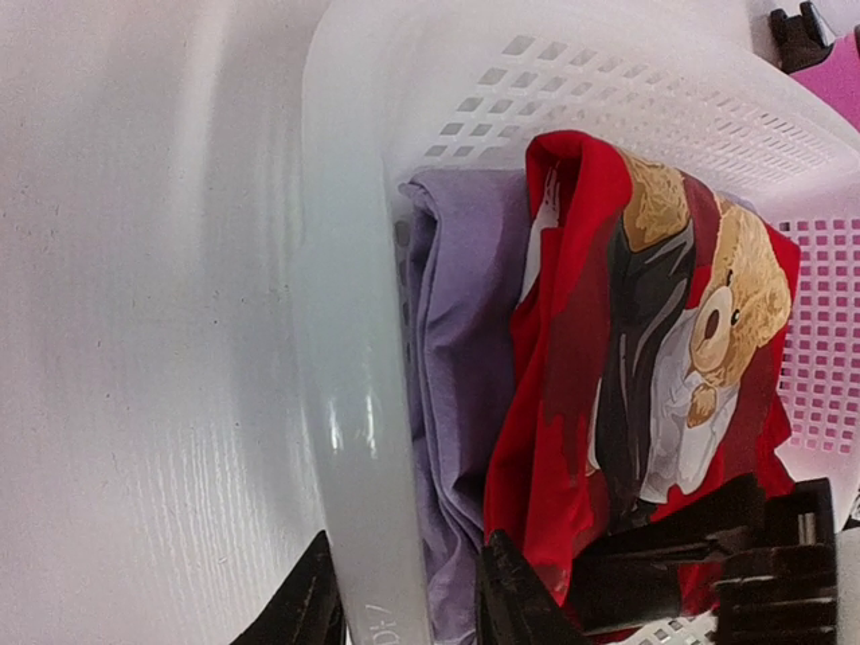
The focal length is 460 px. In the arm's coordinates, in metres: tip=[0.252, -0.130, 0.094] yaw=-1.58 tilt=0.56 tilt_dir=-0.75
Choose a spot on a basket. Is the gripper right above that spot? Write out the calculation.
Basket: at (417, 83)
Spot straight below the gripper: (414, 552)
Offset right in the image ≈ 0.006 m
Offset up in the image ≈ 0.108 m
Image right, in the arm's axes = (cos(yaw), sin(yaw)) = (cos(-1.58), sin(-1.58)) = (-0.009, -1.000)
Image up, in the arm's axes = (-sin(yaw), cos(yaw)) = (1.000, -0.009)
Move = offset right · image right + offset up · image up = 0.006 · (-0.009, -1.000) + 0.108 · (1.000, -0.009) = (0.108, -0.007) m
Goal = tip + move = (0.252, -0.130) + (0.108, -0.007) = (0.360, -0.137) m
Distance to move = √(0.108² + (-0.007)²) = 0.108 m
Lined up (within 0.02 m)? 0.108 ≥ 0.02, so no
